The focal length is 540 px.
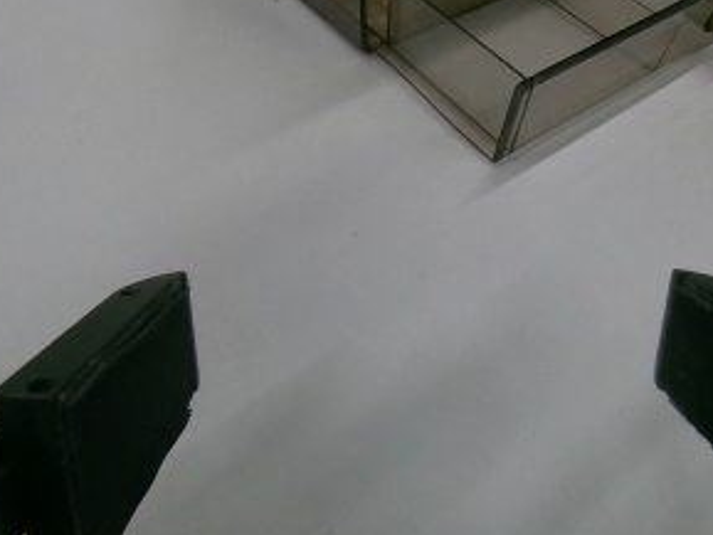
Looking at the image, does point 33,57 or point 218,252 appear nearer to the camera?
point 218,252

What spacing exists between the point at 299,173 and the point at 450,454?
0.095 meters

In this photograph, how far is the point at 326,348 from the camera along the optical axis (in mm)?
136

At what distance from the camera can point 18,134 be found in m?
0.181

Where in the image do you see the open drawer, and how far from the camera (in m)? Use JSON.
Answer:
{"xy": [534, 53], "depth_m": 0.198}

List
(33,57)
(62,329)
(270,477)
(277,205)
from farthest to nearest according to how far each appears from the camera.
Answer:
(33,57)
(277,205)
(62,329)
(270,477)

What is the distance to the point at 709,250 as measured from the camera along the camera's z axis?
150mm

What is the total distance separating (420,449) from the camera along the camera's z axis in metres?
0.122

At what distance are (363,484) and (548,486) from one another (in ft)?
0.134

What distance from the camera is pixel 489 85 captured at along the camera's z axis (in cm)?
15.9

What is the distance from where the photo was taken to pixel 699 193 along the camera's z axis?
0.161 meters

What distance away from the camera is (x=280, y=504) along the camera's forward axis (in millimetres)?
116

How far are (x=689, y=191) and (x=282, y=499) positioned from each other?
0.482 ft

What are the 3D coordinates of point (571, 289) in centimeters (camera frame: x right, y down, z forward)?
(5.8, 0.6, 14.4)

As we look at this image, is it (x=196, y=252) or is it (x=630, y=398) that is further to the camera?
(x=196, y=252)

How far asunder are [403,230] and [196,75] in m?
0.102

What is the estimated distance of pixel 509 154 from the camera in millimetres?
171

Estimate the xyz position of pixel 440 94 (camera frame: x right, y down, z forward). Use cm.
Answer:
(2.9, -6.0, 18.5)
